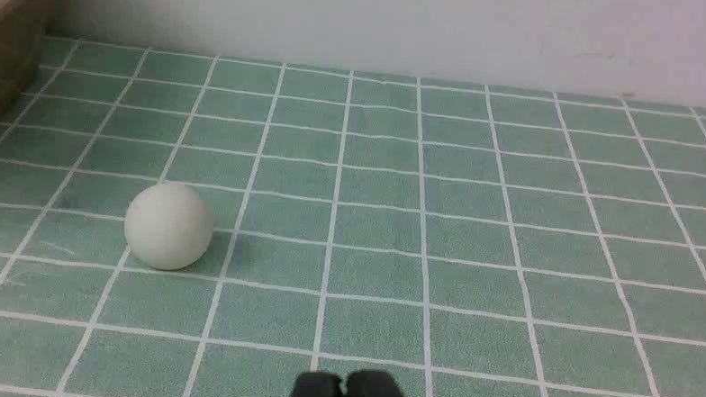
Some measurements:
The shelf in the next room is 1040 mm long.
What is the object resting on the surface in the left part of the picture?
It is a plain, whitish, rounded object that looks like a ball or an egg.
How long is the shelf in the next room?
The shelf in the next room is 1040 mm long.
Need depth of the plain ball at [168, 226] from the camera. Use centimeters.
35.9
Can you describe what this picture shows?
A whitish rounded object sits on a green checked cloth in front of a pale wall, with two dark tips poking in at the bottom edge.
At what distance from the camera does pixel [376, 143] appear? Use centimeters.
50.7
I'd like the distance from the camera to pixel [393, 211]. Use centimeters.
44.8
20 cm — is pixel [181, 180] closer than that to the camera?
no
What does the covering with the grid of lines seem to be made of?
Woven fabric
